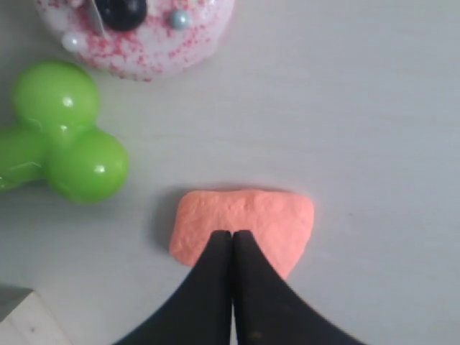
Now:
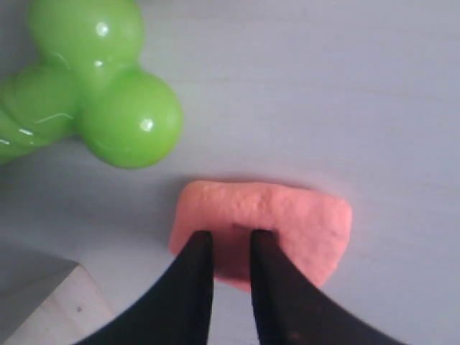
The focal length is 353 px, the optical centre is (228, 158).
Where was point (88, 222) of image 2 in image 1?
[43, 252]
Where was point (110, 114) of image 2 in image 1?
[71, 162]
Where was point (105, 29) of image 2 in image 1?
[69, 101]
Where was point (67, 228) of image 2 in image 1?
[24, 258]
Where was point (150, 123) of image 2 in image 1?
[102, 168]
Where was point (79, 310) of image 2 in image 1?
[33, 330]
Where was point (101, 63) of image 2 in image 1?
[66, 127]
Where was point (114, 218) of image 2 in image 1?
[67, 248]
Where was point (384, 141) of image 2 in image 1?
[274, 179]
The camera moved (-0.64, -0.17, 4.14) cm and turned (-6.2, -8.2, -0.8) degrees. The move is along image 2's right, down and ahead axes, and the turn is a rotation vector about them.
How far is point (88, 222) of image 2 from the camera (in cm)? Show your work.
In image 1: (43, 252)
Lens distortion: small
With the camera's turn undone = (43, 252) rotated by (6.2, 8.2, 0.8) degrees = (106, 206)
Disparity in x = 106 - 88 = 18 px
Pixels from centre = 106 - 228 = -122 px
Depth = (focal length · move right - pixels from centre · move ahead) / disparity = (353 · (-0.64) - (-122) · 4.14) / 18 = (-225.92 - (-505.08)) / 18 = 279.16 / 18 = 15.5 cm
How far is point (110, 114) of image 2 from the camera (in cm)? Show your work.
In image 1: (71, 162)
Lens distortion: small
With the camera's turn undone = (71, 162) rotated by (6.2, 8.2, 0.8) degrees = (128, 123)
Disparity in x = 128 - 110 = 18 px
Pixels from centre = 128 - 228 = -100 px
Depth = (focal length · move right - pixels from centre · move ahead) / disparity = (353 · (-0.64) - (-100) · 4.14) / 18 = (-225.92 - (-414)) / 18 = 188.08 / 18 = 10.4 cm
